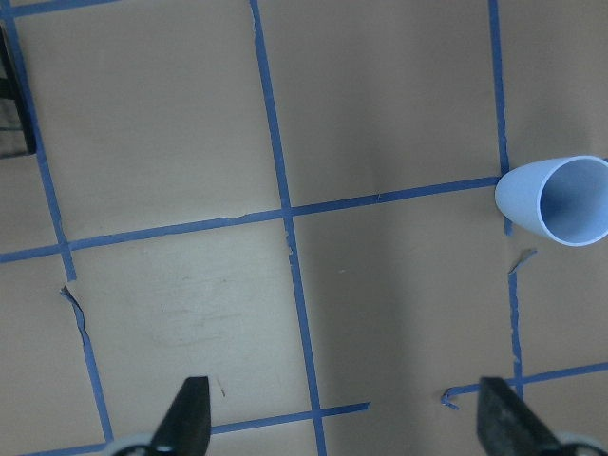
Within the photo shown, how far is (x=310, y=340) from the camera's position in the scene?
49.7 cm

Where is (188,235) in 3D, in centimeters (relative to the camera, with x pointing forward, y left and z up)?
(47.2, 12.6, -0.6)

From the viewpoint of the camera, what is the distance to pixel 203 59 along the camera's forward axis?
1.454ft

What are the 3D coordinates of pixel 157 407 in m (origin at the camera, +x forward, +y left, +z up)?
(0.502, 0.170, -0.202)

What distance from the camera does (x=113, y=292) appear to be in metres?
0.478

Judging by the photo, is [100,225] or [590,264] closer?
[100,225]

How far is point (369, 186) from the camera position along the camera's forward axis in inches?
18.58

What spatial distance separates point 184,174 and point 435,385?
1.213 ft

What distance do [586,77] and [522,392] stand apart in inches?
14.18

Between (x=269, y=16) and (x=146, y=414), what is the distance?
0.453 meters

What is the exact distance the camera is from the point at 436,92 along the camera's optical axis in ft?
1.505

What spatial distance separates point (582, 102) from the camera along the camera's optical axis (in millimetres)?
467

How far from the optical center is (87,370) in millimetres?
491

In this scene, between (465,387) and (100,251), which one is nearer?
(100,251)

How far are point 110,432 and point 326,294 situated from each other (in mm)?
295

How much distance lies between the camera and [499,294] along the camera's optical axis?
0.498 meters

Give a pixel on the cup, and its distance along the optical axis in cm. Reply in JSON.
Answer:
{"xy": [522, 199], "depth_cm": 40.7}

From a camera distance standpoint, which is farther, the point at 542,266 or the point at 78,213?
the point at 542,266
